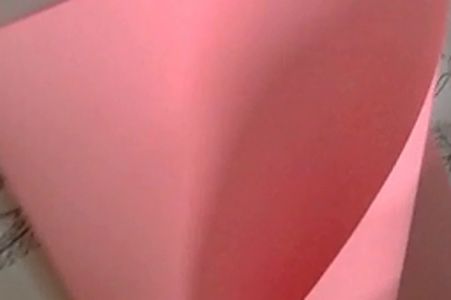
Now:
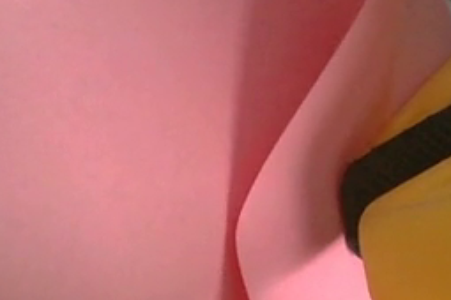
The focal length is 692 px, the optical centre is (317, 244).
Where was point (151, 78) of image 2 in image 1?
[137, 150]
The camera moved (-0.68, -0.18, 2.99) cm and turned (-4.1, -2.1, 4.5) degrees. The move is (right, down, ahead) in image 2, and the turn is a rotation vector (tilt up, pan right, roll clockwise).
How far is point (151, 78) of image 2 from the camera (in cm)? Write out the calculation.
In image 1: (137, 150)
Lens distortion: small
With the camera's turn undone = (137, 150) rotated by (4.1, 2.1, -4.5) degrees = (153, 114)
Parallax in y = 114 − 78 = 36 px
Pixels from centre = 114 − 244 = -130 px
Depth = (focal length × move down − pixels from centre × move ahead) ÷ parallax = (692 × (-0.18) − (-130) × 2.99) ÷ 36 = (-124.56 − (-388.7)) ÷ 36 = 264.14 ÷ 36 = 7.3 cm
